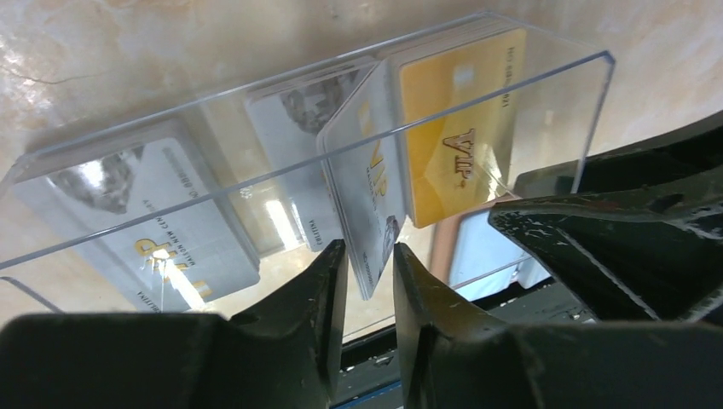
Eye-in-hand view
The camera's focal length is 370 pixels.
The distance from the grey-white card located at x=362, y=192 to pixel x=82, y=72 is 4.0in.
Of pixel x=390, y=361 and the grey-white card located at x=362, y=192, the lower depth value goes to the grey-white card located at x=362, y=192.
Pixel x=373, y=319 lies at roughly 10.9in from the camera.
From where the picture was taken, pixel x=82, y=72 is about 4.7in away.
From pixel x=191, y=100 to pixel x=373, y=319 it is 7.9in.
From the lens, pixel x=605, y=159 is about 6.0in away.
